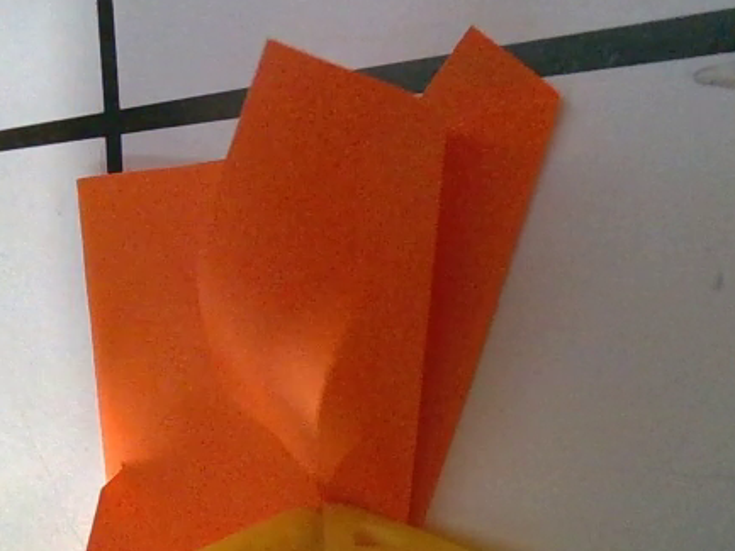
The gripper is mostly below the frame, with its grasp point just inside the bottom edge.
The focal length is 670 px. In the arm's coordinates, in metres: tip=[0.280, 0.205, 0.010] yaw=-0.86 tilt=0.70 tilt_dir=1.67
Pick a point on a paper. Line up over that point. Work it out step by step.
Paper: at (296, 290)
Going straight down, the gripper lands at: (332, 538)
Gap right in the picture ≈ 0.002 m
Gap up in the picture ≈ 0.036 m
Picture right, in the arm's axes = (cos(yaw), sin(yaw)) = (cos(-0.86), sin(-0.86)) = (0.652, -0.758)
Picture up, in the arm's axes = (-sin(yaw), cos(yaw)) = (0.758, 0.652)
Move = gap right · picture right + gap up · picture up = 0.002 · (0.652, -0.758) + 0.036 · (0.758, 0.652) = (0.029, 0.022) m
Goal = tip + move = (0.280, 0.205) + (0.029, 0.022) = (0.309, 0.227) m
Distance to move = √(0.029² + 0.022²) = 0.036 m
Lined up before the move (within 0.02 m)? 0.036 ≥ 0.02, so no
